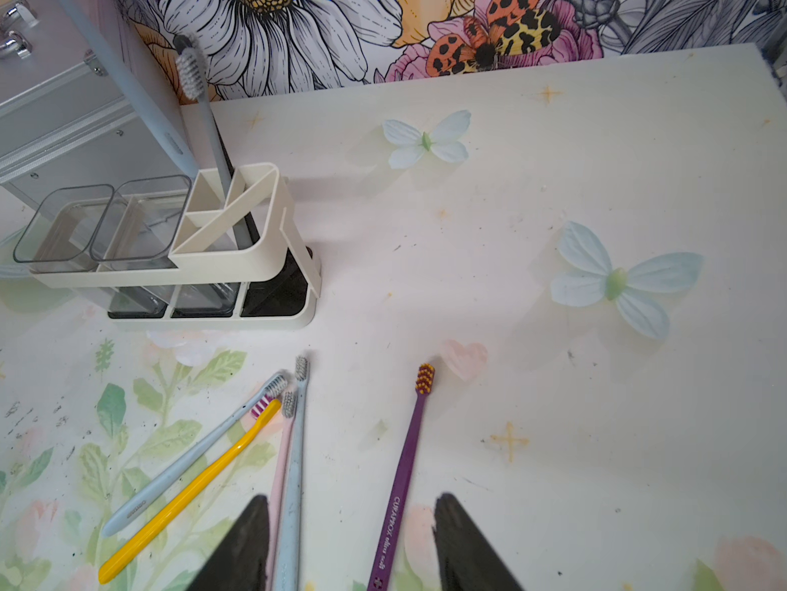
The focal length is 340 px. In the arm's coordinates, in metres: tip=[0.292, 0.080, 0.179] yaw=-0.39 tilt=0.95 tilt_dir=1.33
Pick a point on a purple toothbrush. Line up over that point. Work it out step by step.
Purple toothbrush: pixel (398, 485)
Spot straight below the gripper: (401, 503)
Error right in the image ≈ -0.002 m
Error up in the image ≈ 0.011 m
Image right, in the arm's axes = (cos(yaw), sin(yaw)) = (cos(-0.39), sin(-0.39)) = (0.925, -0.380)
Image up, in the arm's axes = (-sin(yaw), cos(yaw)) = (0.380, 0.925)
Move = error right × image right + error up × image up = -0.002 × (0.925, -0.380) + 0.011 × (0.380, 0.925) = (0.002, 0.011) m
Goal = tip + move = (0.292, 0.080) + (0.002, 0.011) = (0.294, 0.091) m
Distance to move = √(0.002² + 0.011²) = 0.011 m
Lined up to begin with (within 0.02 m)? 0.011 < 0.02, so yes
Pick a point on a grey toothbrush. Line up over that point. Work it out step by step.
Grey toothbrush: pixel (191, 69)
Spot straight below the gripper: (401, 503)
Error right in the image ≈ -0.097 m
Error up in the image ≈ 0.211 m
Image right, in the arm's axes = (cos(yaw), sin(yaw)) = (cos(-0.39), sin(-0.39)) = (0.925, -0.380)
Image up, in the arm's axes = (-sin(yaw), cos(yaw)) = (0.380, 0.925)
Move = error right × image right + error up × image up = -0.097 × (0.925, -0.380) + 0.211 × (0.380, 0.925) = (-0.010, 0.232) m
Goal = tip + move = (0.292, 0.080) + (-0.010, 0.232) = (0.282, 0.312) m
Distance to move = √((-0.010)² + 0.232²) = 0.232 m
Lined up to begin with (within 0.02 m)? 0.232 ≥ 0.02, so no
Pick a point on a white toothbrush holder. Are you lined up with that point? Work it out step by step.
White toothbrush holder: pixel (293, 235)
Spot straight below the gripper: (401, 503)
Error right in the image ≈ -0.070 m
Error up in the image ≈ 0.178 m
Image right, in the arm's axes = (cos(yaw), sin(yaw)) = (cos(-0.39), sin(-0.39)) = (0.925, -0.380)
Image up, in the arm's axes = (-sin(yaw), cos(yaw)) = (0.380, 0.925)
Move = error right × image right + error up × image up = -0.070 × (0.925, -0.380) + 0.178 × (0.380, 0.925) = (0.003, 0.191) m
Goal = tip + move = (0.292, 0.080) + (0.003, 0.191) = (0.295, 0.271) m
Distance to move = √(0.003² + 0.191²) = 0.191 m
Lined up (within 0.02 m)? 0.191 ≥ 0.02, so no
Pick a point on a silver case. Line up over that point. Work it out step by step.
Silver case: pixel (49, 120)
Spot straight below the gripper: (401, 503)
Error right in the image ≈ -0.297 m
Error up in the image ≈ 0.291 m
Image right, in the arm's axes = (cos(yaw), sin(yaw)) = (cos(-0.39), sin(-0.39)) = (0.925, -0.380)
Image up, in the arm's axes = (-sin(yaw), cos(yaw)) = (0.380, 0.925)
Move = error right × image right + error up × image up = -0.297 × (0.925, -0.380) + 0.291 × (0.380, 0.925) = (-0.164, 0.382) m
Goal = tip + move = (0.292, 0.080) + (-0.164, 0.382) = (0.128, 0.462) m
Distance to move = √((-0.164)² + 0.382²) = 0.416 m
Lined up to begin with (within 0.02 m)? 0.416 ≥ 0.02, so no
